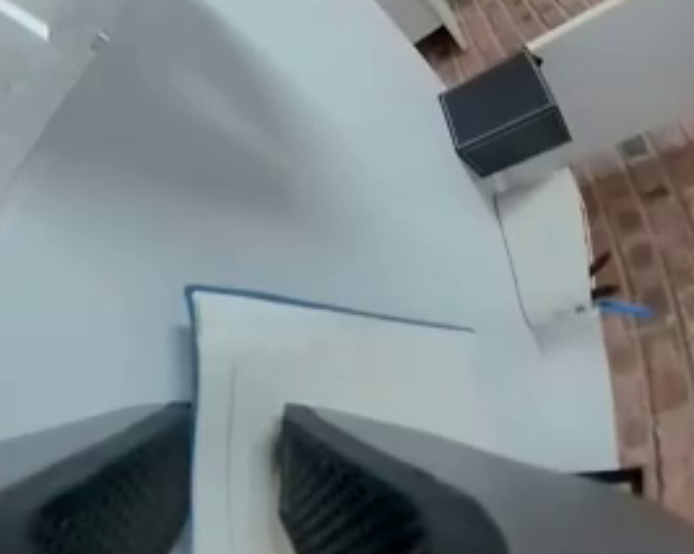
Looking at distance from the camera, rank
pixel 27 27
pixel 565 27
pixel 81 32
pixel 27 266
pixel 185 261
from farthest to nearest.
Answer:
pixel 81 32 → pixel 27 27 → pixel 565 27 → pixel 185 261 → pixel 27 266

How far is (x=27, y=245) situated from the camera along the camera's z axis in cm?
9.2

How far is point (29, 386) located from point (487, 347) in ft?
1.15

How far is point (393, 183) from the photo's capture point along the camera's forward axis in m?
0.29

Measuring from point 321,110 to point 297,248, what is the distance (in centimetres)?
10.7

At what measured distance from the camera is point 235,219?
0.533 feet

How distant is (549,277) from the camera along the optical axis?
465 millimetres

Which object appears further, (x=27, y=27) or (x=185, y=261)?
(x=27, y=27)

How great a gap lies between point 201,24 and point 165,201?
0.373 feet

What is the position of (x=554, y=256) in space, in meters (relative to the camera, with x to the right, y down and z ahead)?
(0.245, -0.019, 0.463)

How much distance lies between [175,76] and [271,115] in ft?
0.20

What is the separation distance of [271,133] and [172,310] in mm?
113

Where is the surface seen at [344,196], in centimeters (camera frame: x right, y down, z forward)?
(-0.1, -4.8, 23.6)

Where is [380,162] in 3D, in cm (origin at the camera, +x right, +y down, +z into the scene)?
(2.7, -8.3, 28.7)

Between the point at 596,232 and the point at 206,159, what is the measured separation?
2.152 feet

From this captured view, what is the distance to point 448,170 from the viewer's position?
1.320ft

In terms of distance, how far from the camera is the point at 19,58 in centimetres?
67.0

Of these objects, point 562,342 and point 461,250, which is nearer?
point 461,250

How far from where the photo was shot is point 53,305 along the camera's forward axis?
96 mm

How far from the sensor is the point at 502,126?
405 millimetres

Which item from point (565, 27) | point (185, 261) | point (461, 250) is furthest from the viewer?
point (565, 27)

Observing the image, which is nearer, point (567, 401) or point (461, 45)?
point (567, 401)

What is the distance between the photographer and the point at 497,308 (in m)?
0.41
